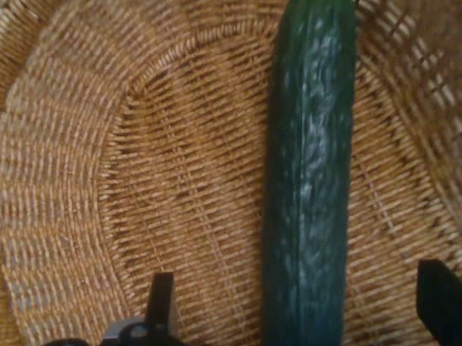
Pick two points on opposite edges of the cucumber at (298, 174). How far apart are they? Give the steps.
Actual size ~ 3.7 cm
Edge pixels: (265, 173), (350, 177)
Size in the image = sqrt((350 - 265)**2 + (177 - 173)**2) = 85 px
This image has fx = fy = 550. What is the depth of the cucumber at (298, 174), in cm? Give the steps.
Depth = focal length * actual size / size in the image = 550 * 3.7 / 85 = 23.9 cm
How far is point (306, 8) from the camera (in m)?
0.24
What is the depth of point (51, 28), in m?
0.28
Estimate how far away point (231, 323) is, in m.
0.28
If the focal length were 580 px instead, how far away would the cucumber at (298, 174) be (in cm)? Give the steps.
Depth = focal length * actual size / size in the image = 580 * 3.7 / 85 = 25.2 cm
